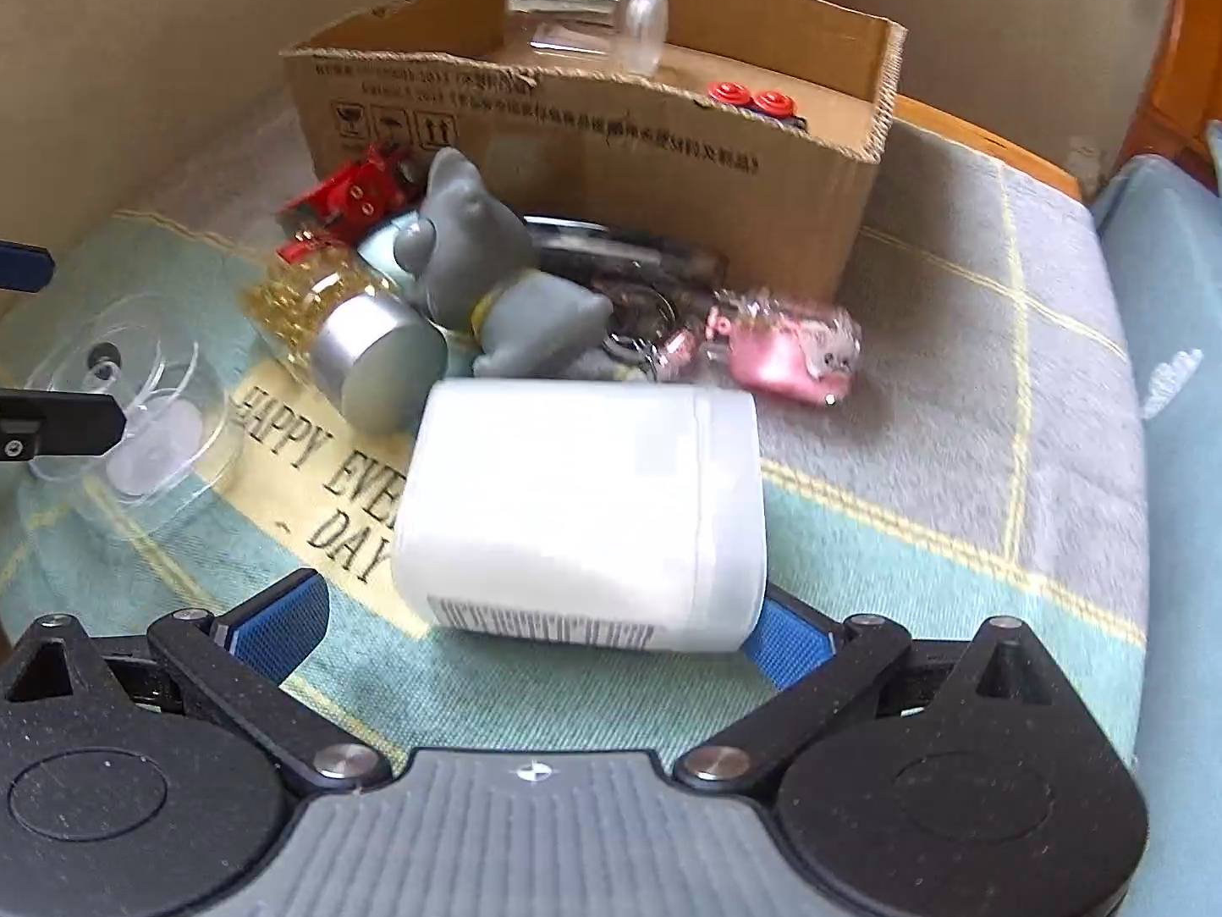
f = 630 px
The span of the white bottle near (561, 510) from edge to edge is 8 centimetres.
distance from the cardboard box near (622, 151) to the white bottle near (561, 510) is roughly 13 centimetres
